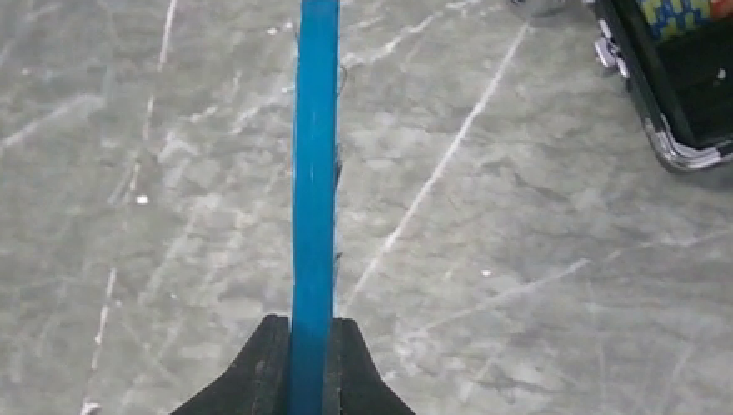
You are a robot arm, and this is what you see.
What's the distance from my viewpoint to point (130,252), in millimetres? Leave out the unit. 413
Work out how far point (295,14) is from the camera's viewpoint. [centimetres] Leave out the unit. 40.5
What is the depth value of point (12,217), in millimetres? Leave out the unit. 443
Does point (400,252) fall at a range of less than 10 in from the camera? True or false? false
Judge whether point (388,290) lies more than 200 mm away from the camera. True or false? true
